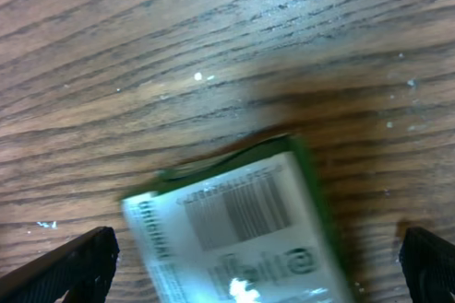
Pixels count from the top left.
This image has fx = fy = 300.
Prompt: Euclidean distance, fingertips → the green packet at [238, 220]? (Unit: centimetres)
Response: About 1.3 centimetres

